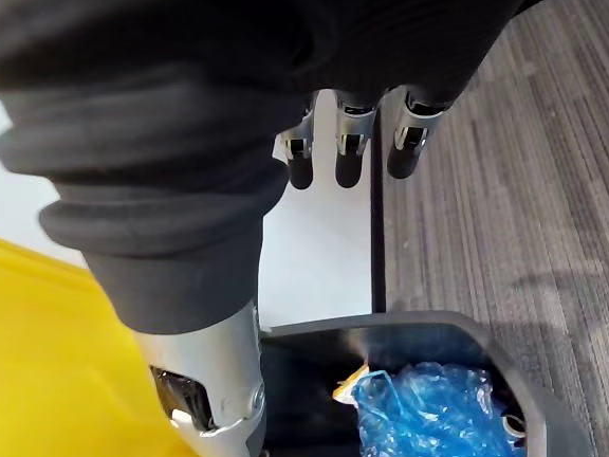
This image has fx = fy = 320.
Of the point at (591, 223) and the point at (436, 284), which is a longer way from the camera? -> point at (436, 284)
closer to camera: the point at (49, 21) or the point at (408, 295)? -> point at (49, 21)
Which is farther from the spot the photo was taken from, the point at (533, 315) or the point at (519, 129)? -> point at (519, 129)
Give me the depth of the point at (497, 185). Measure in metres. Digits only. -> 0.663
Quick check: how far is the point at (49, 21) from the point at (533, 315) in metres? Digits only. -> 0.654
